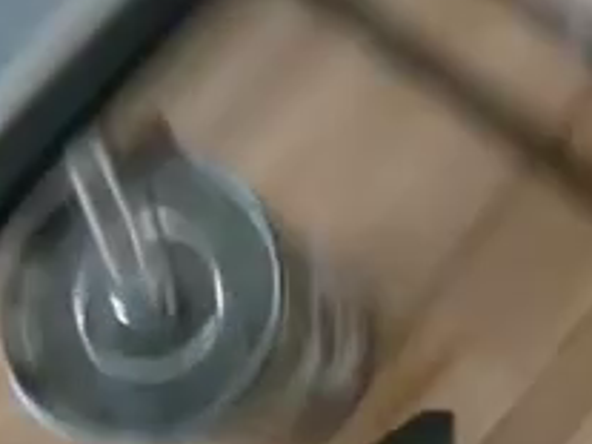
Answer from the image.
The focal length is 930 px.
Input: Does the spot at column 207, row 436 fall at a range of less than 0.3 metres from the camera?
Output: yes
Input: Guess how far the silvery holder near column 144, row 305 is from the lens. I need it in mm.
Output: 247
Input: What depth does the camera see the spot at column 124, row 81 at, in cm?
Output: 37.7
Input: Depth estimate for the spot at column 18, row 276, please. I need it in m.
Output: 0.262
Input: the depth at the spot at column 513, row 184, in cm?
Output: 31.9
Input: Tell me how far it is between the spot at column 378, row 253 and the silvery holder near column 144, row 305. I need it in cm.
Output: 10.6
